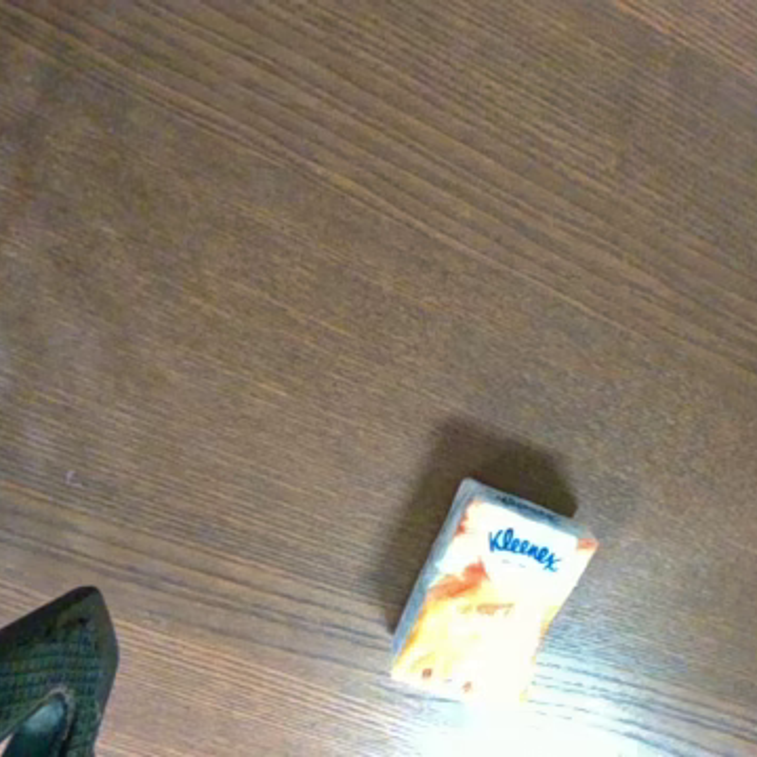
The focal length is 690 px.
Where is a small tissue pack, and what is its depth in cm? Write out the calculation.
Location: (495, 589)
Endpoints: (447, 694), (533, 505)
Span in the image = √((533 − 447)² + (694 − 505)²) = 208 px
True span ≈ 7.5 cm
Distance = focal length × true span ÷ span in the image = 690 × 7.5 ÷ 208 = 24.9 cm
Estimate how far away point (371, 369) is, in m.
0.25
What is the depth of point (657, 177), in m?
0.26
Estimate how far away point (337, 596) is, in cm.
26.4
